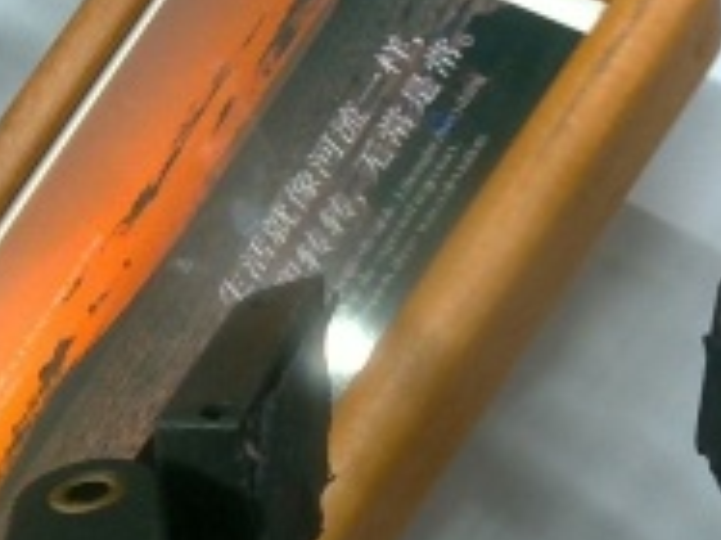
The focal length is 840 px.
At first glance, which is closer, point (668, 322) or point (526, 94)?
point (526, 94)

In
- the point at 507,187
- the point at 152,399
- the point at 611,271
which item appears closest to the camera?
the point at 507,187

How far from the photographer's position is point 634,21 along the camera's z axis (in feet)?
0.398

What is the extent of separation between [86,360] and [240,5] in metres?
0.074

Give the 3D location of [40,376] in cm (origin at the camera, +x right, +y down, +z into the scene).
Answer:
(-5.9, 2.0, 16.1)

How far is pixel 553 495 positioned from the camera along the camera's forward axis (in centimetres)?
14.8

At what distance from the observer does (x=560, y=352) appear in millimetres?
162

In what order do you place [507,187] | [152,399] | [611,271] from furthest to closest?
[611,271] → [152,399] → [507,187]

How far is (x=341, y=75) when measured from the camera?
0.495 feet

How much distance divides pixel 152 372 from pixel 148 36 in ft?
0.234

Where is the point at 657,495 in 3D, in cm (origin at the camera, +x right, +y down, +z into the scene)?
(5.3, 4.0, 14.3)

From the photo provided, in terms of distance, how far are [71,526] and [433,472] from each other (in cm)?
7.4

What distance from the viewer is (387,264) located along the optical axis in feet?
0.438

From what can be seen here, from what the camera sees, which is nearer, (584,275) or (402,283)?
(402,283)

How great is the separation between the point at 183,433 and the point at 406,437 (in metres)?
0.055

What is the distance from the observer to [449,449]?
0.429 ft

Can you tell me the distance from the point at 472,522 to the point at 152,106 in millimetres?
101

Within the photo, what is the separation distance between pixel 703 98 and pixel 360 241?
0.095m

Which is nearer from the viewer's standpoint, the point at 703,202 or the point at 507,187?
the point at 507,187

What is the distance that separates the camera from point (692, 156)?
0.579ft

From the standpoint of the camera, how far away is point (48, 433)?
0.156 meters

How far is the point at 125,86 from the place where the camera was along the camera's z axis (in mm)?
175

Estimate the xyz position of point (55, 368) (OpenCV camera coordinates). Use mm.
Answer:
(-56, 18, 160)
